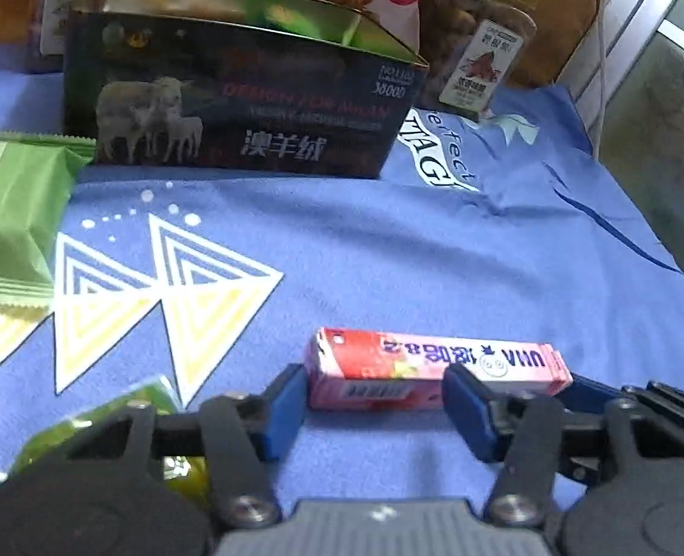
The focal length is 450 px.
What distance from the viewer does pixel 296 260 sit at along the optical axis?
0.211m

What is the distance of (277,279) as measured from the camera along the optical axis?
0.656 ft

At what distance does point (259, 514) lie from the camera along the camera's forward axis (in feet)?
0.196

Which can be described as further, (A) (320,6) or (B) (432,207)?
(A) (320,6)

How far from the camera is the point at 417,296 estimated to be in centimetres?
22.2

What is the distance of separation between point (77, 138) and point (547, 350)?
242 millimetres

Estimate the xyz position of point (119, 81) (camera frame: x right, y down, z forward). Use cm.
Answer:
(-10.9, -9.3, 18.2)

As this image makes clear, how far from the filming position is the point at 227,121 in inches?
8.79

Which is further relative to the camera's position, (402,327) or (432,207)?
(432,207)

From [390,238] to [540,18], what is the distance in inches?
17.85

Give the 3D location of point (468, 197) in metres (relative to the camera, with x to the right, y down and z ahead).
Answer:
(0.084, -0.053, 0.287)

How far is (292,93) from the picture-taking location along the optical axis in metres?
0.224

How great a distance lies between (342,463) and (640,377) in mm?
219

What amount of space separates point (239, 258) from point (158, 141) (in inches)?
3.24

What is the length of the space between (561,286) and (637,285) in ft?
0.426

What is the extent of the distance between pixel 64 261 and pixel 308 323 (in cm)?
10.9

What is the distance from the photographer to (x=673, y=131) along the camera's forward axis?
461mm

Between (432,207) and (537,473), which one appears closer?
(537,473)

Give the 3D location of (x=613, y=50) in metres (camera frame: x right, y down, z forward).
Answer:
(0.390, -0.334, 0.506)

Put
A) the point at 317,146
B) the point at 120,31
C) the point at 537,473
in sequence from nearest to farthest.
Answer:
the point at 537,473 → the point at 120,31 → the point at 317,146

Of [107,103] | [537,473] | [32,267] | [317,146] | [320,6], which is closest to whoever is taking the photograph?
[537,473]

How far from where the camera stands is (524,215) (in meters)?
0.319

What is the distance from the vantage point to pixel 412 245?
241mm
